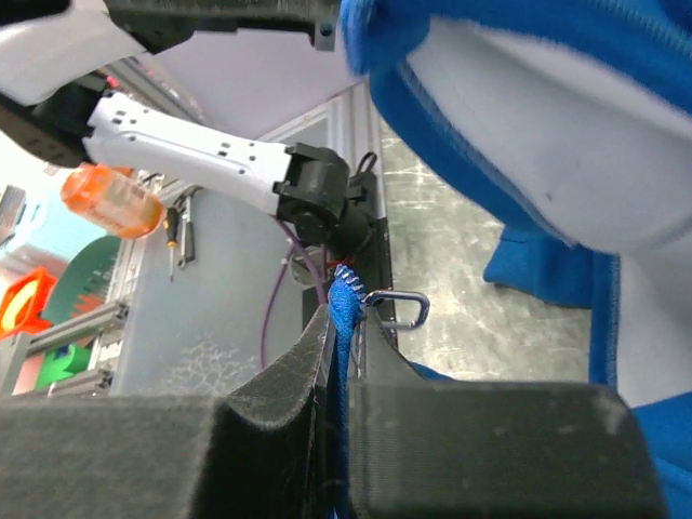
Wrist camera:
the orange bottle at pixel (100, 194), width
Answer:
around 0.096 m
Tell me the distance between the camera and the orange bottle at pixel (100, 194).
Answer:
around 0.787 m
